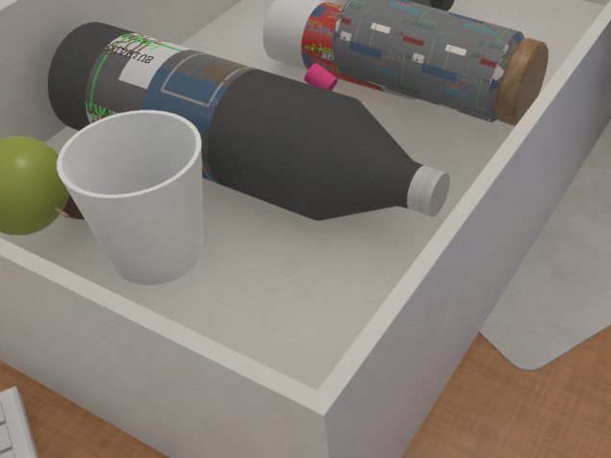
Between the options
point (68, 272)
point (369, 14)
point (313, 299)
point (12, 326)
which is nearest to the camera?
point (68, 272)

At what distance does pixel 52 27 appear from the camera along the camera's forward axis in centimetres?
64.6

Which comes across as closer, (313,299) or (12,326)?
(12,326)

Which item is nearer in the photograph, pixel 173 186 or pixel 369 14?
pixel 173 186

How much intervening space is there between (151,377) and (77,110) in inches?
11.56

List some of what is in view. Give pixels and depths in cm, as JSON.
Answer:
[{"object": "bottle", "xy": [246, 124], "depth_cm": 54.2}, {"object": "cap", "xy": [320, 77], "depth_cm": 57.8}]

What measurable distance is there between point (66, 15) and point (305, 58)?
0.195 metres

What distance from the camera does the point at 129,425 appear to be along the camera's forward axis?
1.497 ft

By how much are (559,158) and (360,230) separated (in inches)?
5.63

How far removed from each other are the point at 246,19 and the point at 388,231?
1.107 feet

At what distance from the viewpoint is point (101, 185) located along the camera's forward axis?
1.810 ft

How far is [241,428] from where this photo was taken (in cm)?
37.5

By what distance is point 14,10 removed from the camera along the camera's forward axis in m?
0.612

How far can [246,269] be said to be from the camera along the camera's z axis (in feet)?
1.807

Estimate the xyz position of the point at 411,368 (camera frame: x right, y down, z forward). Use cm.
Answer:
(5.3, 6.9, 40.3)

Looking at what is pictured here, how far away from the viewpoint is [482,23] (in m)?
0.566

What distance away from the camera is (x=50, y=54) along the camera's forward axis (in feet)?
2.142

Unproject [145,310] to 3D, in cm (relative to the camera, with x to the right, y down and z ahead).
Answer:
(-7.2, 3.7, 37.1)
